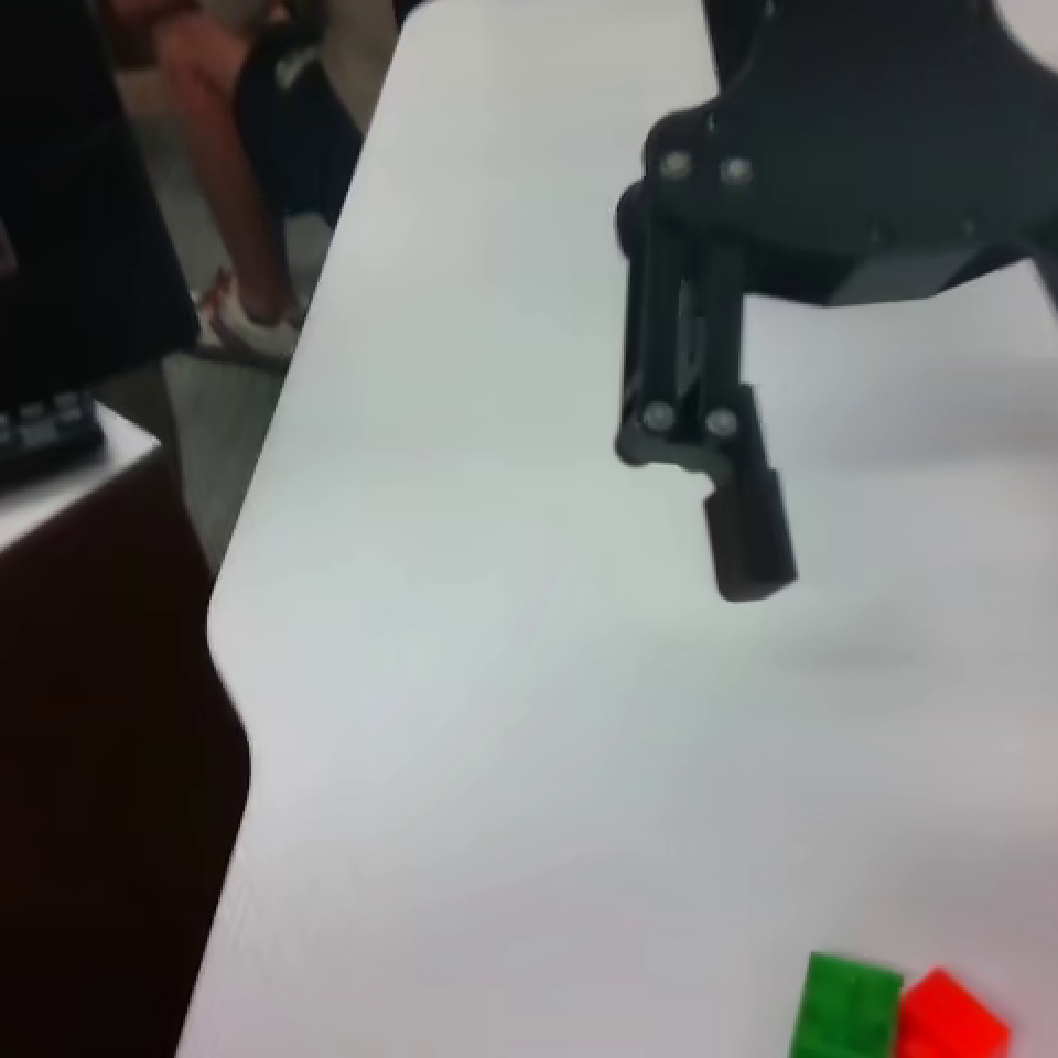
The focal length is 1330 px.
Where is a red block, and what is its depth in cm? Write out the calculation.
Location: (942, 1023)
Edge pixels: (900, 1013), (992, 1013)
Apparent size = 992 - 900 = 92 px
True size ~ 1.5 cm
Distance from the camera = focal length * true size / apparent size = 1330 * 1.5 / 92 = 21.7 cm
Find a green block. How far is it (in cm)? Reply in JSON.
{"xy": [849, 1003], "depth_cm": 23.2}
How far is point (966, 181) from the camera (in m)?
0.217
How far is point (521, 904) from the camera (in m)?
0.264
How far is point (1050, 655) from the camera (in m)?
0.290
